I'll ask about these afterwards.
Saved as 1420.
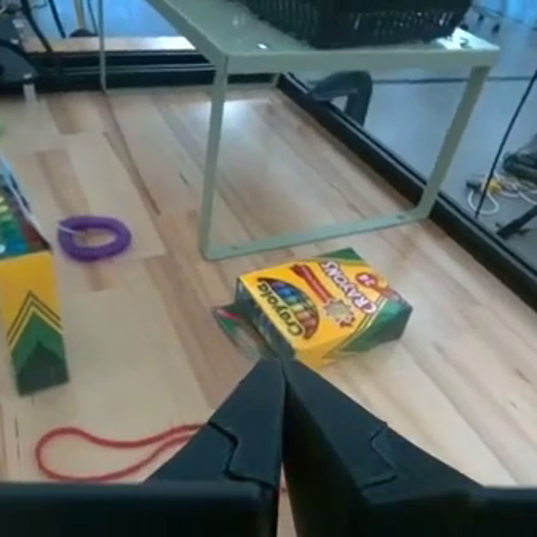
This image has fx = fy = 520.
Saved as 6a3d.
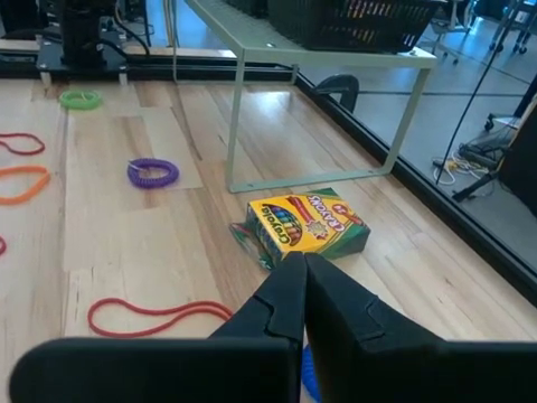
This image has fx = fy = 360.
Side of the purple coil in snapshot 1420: left.
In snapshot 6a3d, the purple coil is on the left.
